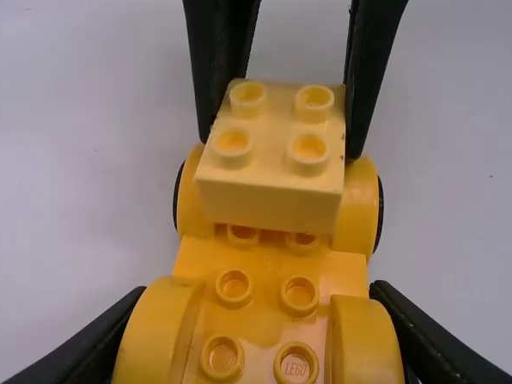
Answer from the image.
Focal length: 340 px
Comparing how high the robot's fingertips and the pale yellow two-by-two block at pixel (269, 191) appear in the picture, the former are lower.
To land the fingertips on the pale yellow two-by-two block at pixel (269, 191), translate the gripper 0.002 m right, 0.038 m up and 0.004 m back.
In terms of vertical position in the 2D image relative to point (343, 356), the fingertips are further up.
